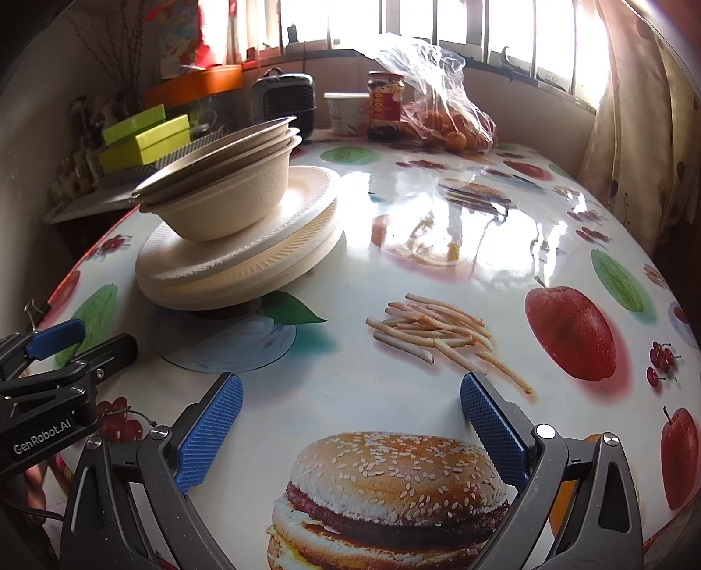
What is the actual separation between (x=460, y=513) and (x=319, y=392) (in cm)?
8.1

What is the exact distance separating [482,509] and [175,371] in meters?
0.16

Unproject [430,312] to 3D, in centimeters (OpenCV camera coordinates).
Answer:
(4.5, 0.8, 14.6)

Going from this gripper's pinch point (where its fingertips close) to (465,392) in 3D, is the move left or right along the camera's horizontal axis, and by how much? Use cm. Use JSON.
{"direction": "right", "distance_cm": 4.9}

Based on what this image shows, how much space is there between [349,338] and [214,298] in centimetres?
7.5

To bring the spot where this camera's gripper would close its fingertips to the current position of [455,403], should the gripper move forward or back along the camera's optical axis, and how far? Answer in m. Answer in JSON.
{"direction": "back", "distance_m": 0.021}

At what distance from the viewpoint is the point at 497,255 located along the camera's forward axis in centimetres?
18.4

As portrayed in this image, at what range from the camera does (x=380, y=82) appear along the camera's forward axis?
1.136ft

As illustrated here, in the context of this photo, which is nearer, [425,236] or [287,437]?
[287,437]

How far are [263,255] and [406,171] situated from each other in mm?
246

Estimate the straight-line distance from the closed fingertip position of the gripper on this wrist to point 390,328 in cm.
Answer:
3.0

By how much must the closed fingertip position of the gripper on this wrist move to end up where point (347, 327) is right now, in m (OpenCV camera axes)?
(-0.003, -0.021, 0.010)

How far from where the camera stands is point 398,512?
7.6 centimetres

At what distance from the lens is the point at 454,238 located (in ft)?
0.65

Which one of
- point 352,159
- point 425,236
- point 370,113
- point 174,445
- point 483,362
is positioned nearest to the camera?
point 174,445

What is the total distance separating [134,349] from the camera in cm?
12.2

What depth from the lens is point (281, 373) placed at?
12.1cm

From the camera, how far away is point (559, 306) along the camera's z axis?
0.479 ft

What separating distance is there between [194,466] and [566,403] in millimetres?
165

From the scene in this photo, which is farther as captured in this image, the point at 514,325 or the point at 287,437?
the point at 514,325

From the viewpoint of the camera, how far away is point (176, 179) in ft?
0.36

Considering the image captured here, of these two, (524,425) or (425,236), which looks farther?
(425,236)

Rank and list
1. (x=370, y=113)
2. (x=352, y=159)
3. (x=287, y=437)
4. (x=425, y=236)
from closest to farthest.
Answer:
(x=287, y=437) < (x=425, y=236) < (x=352, y=159) < (x=370, y=113)

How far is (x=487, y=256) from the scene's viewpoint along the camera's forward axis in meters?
0.18

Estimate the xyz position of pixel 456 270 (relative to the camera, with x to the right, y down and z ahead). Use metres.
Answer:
(0.072, -0.018, 0.171)

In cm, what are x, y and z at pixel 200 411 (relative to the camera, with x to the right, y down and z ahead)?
(-5.2, 3.9, 7.7)

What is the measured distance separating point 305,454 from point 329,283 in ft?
0.33
